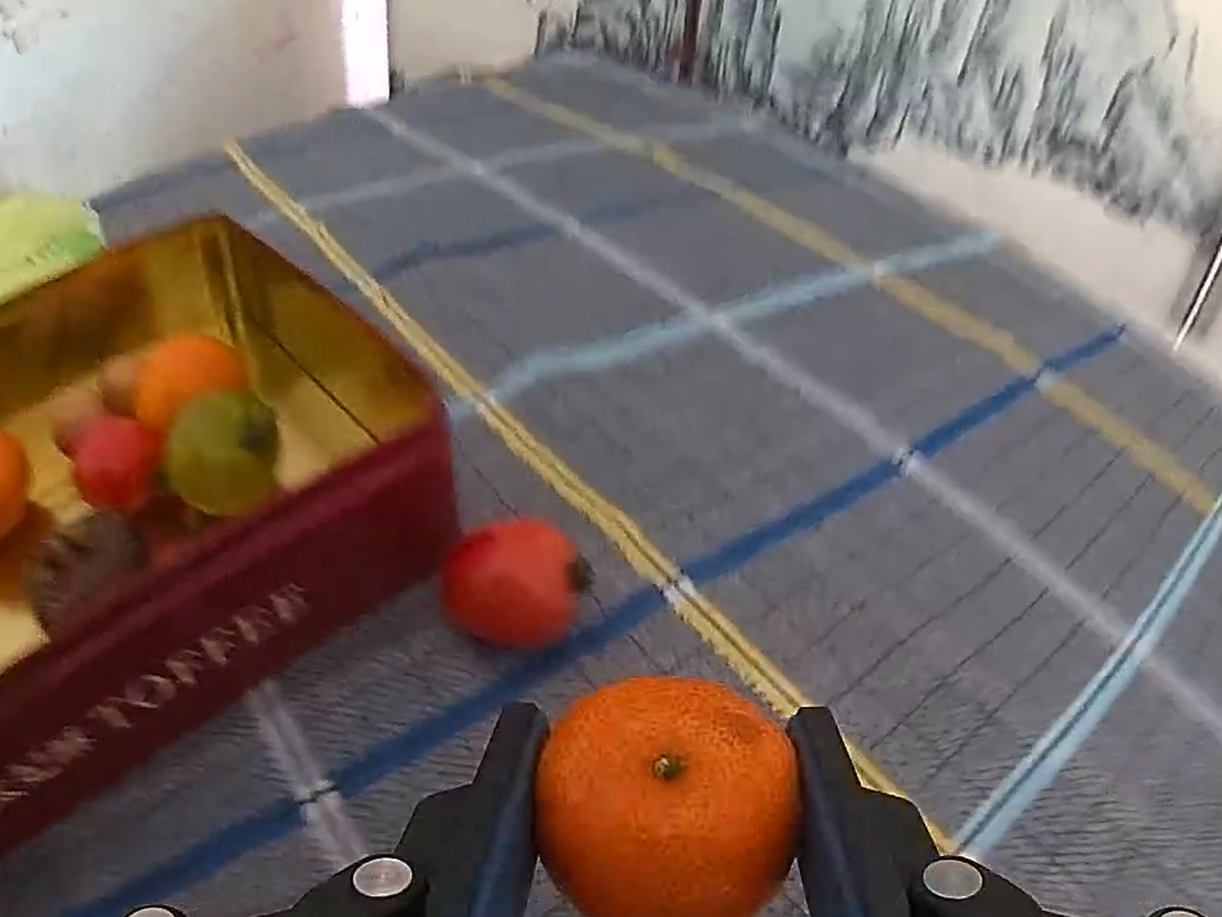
Would you mind estimating how wide the red round fruit at <518, 578> is (centimetres)? 3.4
